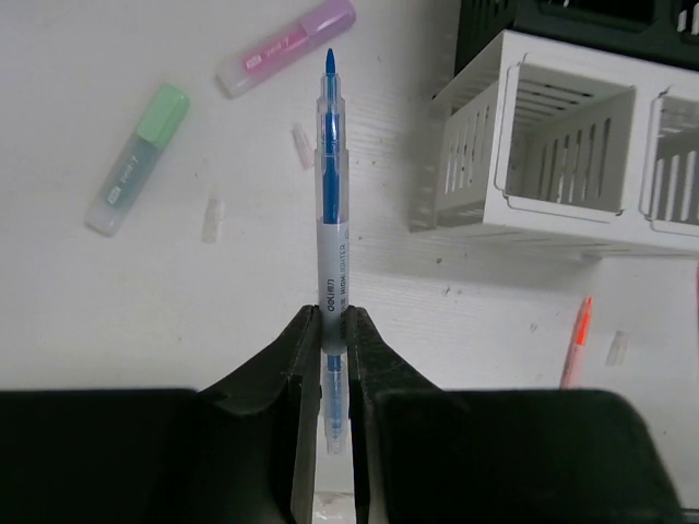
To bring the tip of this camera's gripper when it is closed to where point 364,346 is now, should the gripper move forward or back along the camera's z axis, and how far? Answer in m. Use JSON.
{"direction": "back", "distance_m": 0.046}

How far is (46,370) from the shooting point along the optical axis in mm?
317

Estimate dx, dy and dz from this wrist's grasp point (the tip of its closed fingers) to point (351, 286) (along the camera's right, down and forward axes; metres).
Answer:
(0.005, -0.001, 0.204)

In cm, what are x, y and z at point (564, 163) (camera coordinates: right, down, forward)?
(15.0, -7.5, 30.2)

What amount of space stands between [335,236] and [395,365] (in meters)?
0.051

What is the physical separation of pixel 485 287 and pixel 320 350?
270 mm

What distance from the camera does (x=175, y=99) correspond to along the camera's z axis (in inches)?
12.19

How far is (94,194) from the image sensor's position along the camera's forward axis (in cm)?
31.7

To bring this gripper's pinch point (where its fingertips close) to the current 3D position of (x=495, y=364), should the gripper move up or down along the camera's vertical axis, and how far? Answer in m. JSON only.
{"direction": "down", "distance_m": 0.069}

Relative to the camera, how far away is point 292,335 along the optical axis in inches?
4.48

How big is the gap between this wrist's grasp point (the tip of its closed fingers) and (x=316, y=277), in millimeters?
200

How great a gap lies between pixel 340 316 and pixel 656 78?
0.245 m

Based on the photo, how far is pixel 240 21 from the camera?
32.9 centimetres

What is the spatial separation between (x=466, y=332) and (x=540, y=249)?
97mm

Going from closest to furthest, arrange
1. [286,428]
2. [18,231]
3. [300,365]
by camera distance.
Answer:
[286,428] < [300,365] < [18,231]

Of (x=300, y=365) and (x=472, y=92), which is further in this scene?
(x=472, y=92)

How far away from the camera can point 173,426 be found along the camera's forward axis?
0.119 feet

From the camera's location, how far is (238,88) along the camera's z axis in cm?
32.8

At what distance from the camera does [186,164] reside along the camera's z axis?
1.072 feet

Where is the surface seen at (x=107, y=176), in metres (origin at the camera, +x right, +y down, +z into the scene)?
(-0.183, -0.069, 0.317)

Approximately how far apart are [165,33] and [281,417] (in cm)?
34.8

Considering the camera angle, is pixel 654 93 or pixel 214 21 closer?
pixel 654 93

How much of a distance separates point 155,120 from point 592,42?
0.943 ft

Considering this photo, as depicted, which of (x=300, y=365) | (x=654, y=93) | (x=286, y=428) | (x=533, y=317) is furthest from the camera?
(x=533, y=317)

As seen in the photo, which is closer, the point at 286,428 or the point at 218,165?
the point at 286,428

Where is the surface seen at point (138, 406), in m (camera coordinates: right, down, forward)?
(-0.017, 0.011, 0.034)

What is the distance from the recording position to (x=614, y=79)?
0.795 feet
